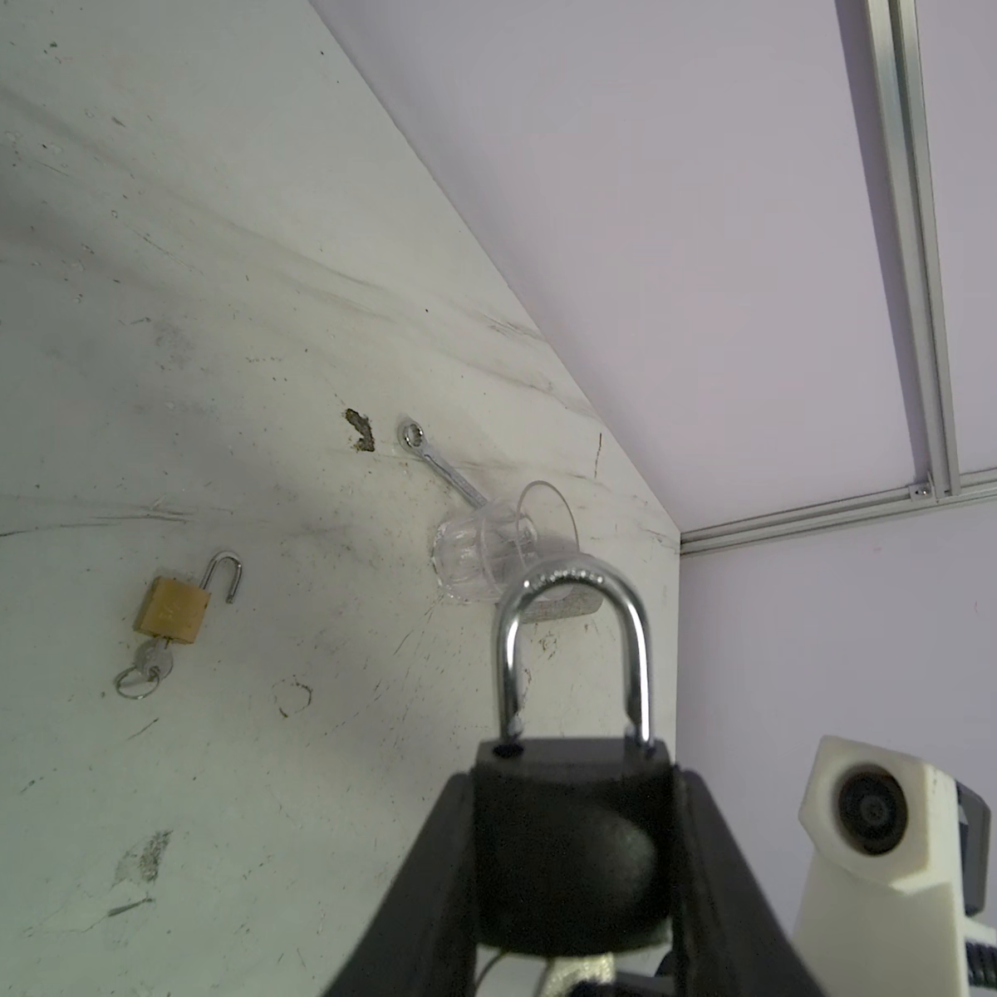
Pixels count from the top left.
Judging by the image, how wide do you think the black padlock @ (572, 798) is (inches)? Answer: My estimate is 1.2 in.
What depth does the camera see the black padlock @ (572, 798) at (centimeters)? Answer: 8.6 cm from the camera.
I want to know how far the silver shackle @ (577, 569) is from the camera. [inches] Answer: 3.8 in from the camera.
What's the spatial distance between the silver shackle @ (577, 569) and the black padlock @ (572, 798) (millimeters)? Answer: Straight line: 33 mm.
